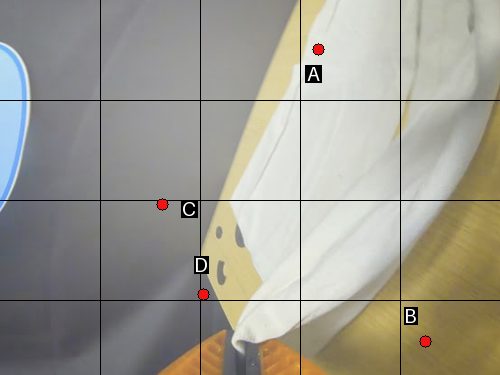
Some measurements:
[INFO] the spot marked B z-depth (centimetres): 15
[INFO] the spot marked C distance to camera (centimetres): 45
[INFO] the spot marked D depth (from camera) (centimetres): 56
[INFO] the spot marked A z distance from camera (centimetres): 34
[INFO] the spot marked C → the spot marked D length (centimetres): 25
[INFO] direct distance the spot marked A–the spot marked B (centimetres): 38
